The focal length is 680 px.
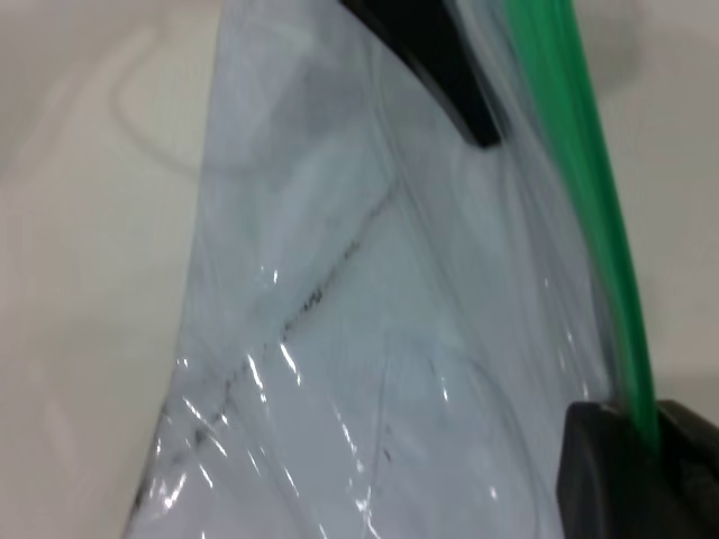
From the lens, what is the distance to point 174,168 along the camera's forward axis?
0.308 meters

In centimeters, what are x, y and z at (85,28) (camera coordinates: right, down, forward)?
(-13.1, -12.1, 33.9)

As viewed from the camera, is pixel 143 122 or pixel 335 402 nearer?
pixel 335 402

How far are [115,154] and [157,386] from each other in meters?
0.111

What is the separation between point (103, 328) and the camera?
302 mm

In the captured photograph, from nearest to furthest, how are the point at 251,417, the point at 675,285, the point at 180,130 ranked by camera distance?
the point at 675,285, the point at 251,417, the point at 180,130

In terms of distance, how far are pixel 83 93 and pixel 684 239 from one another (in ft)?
0.891

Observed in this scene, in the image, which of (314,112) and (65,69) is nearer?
(314,112)

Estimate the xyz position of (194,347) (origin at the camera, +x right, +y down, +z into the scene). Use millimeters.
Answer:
(-67, 30, 288)

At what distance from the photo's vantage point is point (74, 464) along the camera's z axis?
0.293m

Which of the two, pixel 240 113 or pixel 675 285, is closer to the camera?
pixel 675 285

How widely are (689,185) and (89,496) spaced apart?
26.4cm

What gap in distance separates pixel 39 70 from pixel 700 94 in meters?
0.298

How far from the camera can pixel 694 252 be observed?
0.237 m

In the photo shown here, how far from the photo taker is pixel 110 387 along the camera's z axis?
0.295m

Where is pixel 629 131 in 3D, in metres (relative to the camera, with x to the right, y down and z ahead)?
(0.100, -0.052, 0.251)

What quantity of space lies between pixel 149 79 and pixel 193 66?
0.023 metres

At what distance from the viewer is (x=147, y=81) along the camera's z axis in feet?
1.055

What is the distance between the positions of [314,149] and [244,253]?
0.174 feet

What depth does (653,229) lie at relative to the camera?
242mm

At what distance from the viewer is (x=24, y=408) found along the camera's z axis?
306mm

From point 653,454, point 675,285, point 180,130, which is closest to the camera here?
point 653,454

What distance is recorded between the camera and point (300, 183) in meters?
0.289
